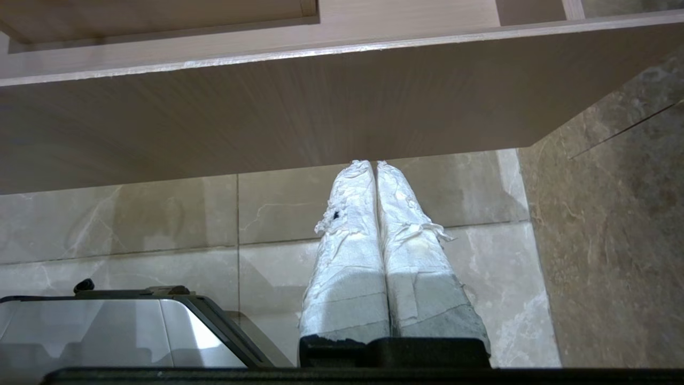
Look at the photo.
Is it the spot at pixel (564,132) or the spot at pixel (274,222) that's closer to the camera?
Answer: the spot at pixel (564,132)
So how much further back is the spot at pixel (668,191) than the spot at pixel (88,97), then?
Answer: 11.0cm farther.
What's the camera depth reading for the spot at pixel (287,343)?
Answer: Roughly 61.5cm.
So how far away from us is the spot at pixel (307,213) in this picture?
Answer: I'd estimate 66.2cm.
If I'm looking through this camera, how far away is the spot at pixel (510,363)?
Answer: Roughly 61.5cm.
